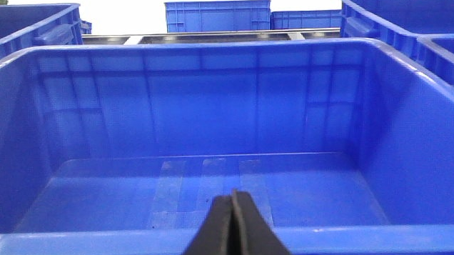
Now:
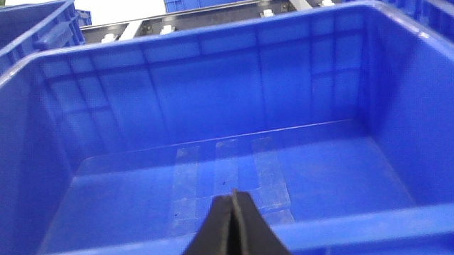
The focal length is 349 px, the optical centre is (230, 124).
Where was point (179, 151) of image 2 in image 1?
[165, 164]
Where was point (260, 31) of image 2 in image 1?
[262, 54]
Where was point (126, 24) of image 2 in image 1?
[127, 38]
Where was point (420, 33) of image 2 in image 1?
[417, 72]
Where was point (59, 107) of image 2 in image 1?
[49, 103]
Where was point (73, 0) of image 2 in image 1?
[78, 5]
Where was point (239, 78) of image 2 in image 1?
[235, 97]
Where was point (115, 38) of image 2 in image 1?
hidden
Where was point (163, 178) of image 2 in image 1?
[145, 189]
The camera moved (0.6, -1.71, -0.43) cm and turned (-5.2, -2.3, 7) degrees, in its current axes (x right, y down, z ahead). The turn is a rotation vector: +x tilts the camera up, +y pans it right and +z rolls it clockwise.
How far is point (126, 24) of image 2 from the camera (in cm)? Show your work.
Match in image 1: (127, 38)
Lens distortion: small
With the camera's turn undone = (127, 38) rotated by (5.2, 2.3, -7) degrees = (128, 18)
Disparity in y = 18 - 24 = -6 px, too small to triangulate
Depth by eye: about 99.4 cm
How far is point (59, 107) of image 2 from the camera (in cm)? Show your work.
Match in image 1: (49, 103)
Lens distortion: small
With the camera's turn undone = (49, 103) rotated by (5.2, 2.3, -7) degrees = (62, 93)
Disparity in y = 93 - 107 = -14 px
Pixels from centre = 93 - 124 = -31 px
Depth = (focal length * move down - pixels from centre * move ahead) / disparity = (349 * (-1.71) - (-31) * (-0.43)) / (-14) = (-596.79 - 13.33) / (-14) = -610.12 / (-14) = 43.6 cm
